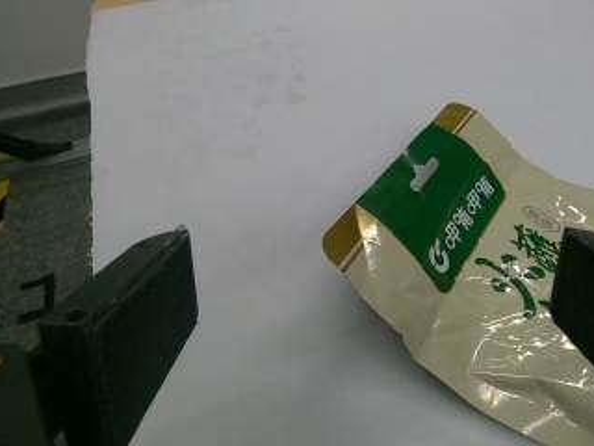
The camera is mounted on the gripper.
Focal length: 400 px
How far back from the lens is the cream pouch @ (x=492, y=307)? ~0.155 m
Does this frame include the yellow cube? No
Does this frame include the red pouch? No
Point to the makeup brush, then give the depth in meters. Not in this picture
